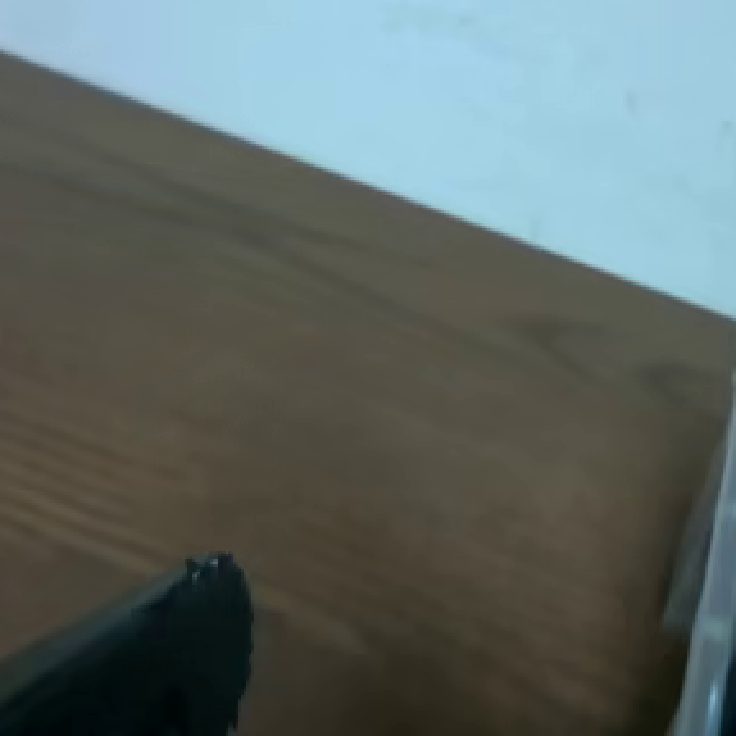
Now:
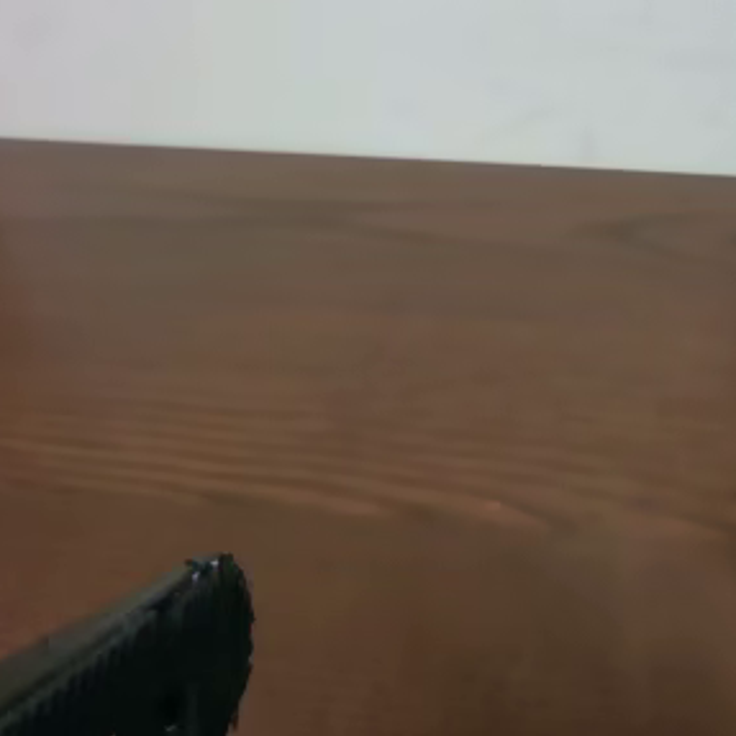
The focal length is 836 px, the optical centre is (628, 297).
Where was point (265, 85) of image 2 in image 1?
[239, 72]
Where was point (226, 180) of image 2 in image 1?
[173, 157]
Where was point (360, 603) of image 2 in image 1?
hidden
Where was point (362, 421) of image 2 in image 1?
[239, 498]
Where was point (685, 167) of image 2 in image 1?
[622, 273]
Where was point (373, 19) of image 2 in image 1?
[365, 48]
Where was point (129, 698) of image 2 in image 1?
on the gripper
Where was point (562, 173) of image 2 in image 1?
[506, 244]
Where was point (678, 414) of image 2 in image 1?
[537, 563]
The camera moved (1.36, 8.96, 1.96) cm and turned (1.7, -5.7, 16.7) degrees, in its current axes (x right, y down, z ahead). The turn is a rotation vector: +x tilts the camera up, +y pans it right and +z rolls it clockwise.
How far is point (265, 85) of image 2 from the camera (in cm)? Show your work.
Same point in image 1: (239, 72)
Lens distortion: small
With the camera's turn undone = (239, 72) rotated by (-1.7, 5.7, -16.7) degrees = (295, 210)
Shift in y = 210 - 85 = 125 px
Pixels from centre = 210 - 297 = -87 px
Depth = (focal length * move down - pixels from centre * move ahead) / shift = (836 * 8.96 - (-87) * 1.96) / 125 = (7490.56 - (-170.52)) / 125 = 7661.08 / 125 = 61.3 cm
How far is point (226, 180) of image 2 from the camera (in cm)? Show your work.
Same point in image 1: (173, 157)
Lens distortion: small
With the camera's turn undone = (173, 157) rotated by (-1.7, 5.7, -16.7) degrees = (259, 306)
Shift in y = 306 - 180 = 126 px
Pixels from centre = 306 - 297 = 9 px
Depth = (focal length * move down - pixels from centre * move ahead) / shift = (836 * 8.96 - 9 * 1.96) / 126 = (7490.56 - 17.64) / 126 = 7472.92 / 126 = 59.3 cm
